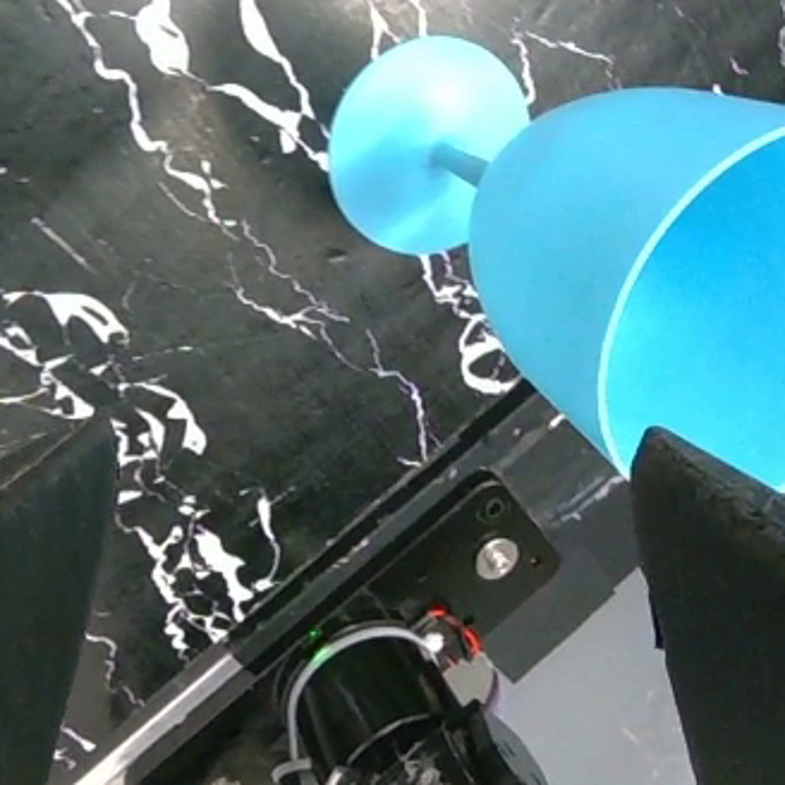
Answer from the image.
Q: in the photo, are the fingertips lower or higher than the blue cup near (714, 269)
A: lower
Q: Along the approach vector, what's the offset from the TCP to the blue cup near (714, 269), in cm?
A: around 8 centimeters
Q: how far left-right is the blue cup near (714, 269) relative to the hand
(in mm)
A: right: 84 millimeters
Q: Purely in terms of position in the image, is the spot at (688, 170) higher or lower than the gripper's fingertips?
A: higher
